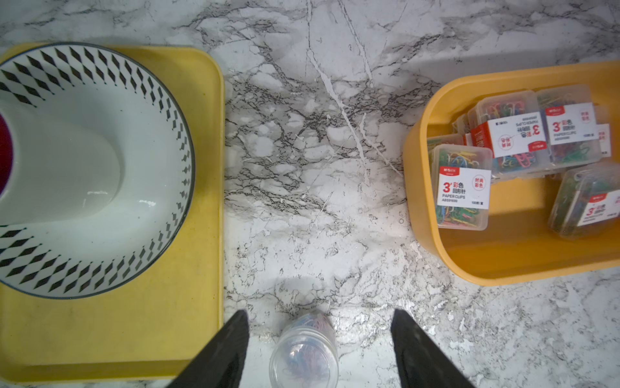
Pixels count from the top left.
Q1. Would the gripper still be short of the white cup located at (x=63, y=181) after advancing 8.3 in in the direction it points? Answer yes or no.
A1. No.

Q2. Along the approach vector, what's the offset from the TCP to the yellow tray located at (x=134, y=332)? (in inches)
A2. Still 2.9 in.

Q3. What vertical correction in the tool frame aligns the tool tip with the yellow tray located at (x=134, y=332)? (in inches)
A3. It's 4.8 in down.

Q4. Where is the yellow tray located at (x=134, y=332) left-right relative to the gripper fingers, and how far? (in inches)
A4. 7.2 in left or so.

Q5. Could you work out how far sideways the hand has to go to line up with the white cup located at (x=63, y=181)? (in inches)
A5. About 7.3 in left.

Q6. Vertically, in the gripper's view, how far is the white cup located at (x=63, y=181) from the jaws' center line? (in inches)
A6. A correction of 1.0 in up.

